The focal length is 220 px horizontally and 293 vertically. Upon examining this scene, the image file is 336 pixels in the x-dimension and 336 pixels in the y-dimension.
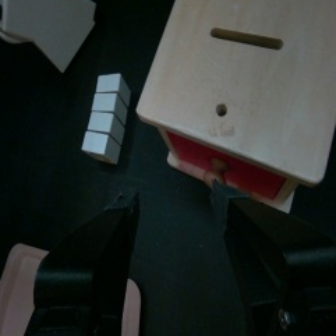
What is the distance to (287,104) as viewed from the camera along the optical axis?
14.5 cm

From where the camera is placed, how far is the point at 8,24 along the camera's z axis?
26.6 centimetres

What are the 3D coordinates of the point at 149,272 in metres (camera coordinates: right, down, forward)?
(-0.020, 0.086, 0.239)

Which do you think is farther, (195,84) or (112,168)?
(112,168)

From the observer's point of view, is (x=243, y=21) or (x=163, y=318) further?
(x=163, y=318)

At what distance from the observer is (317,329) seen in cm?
6.3

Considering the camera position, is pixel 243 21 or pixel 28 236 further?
pixel 28 236

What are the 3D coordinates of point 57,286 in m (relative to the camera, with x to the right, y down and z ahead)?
(-0.036, 0.029, 0.070)

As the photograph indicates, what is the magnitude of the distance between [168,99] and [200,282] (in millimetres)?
140

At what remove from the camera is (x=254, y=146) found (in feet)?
0.47

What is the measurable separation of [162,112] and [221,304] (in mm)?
149

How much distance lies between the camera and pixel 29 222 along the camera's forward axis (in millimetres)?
304

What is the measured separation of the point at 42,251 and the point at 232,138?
0.862 ft

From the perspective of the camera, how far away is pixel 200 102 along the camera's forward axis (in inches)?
6.44

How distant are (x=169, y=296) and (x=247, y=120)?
0.15m

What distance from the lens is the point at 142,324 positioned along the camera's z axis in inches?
8.96

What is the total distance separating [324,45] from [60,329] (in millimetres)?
188

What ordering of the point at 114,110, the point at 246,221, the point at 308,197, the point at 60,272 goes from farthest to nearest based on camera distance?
the point at 114,110
the point at 308,197
the point at 246,221
the point at 60,272

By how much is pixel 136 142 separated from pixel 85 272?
0.22m

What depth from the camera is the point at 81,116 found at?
324 millimetres

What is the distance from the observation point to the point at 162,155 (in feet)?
0.88

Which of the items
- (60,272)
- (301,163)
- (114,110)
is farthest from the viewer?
(114,110)

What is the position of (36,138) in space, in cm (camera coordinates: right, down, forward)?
(-20.7, -3.5, 34.1)
